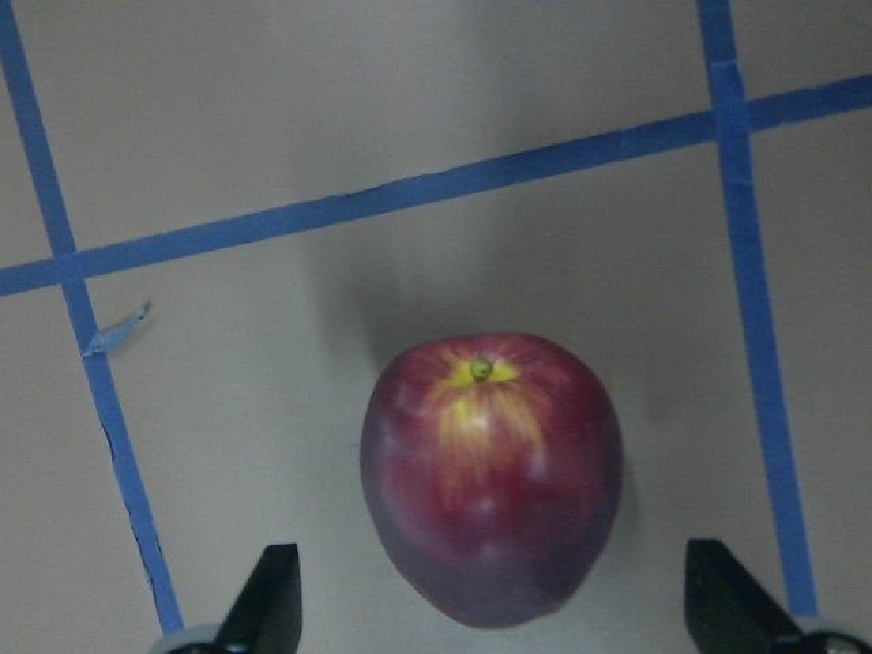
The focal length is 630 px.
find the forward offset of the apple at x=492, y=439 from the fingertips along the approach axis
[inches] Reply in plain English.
Counting only the direction the gripper points, the apple at x=492, y=439 is ahead of the jaw tips by 0.7 in.
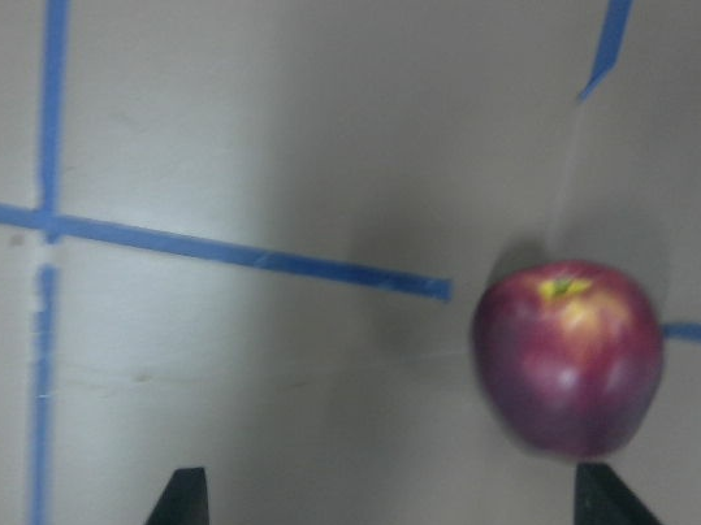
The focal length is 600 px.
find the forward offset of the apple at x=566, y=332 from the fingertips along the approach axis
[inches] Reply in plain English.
Counting only the direction the gripper points, the apple at x=566, y=332 is ahead of the jaw tips by 2.9 in.
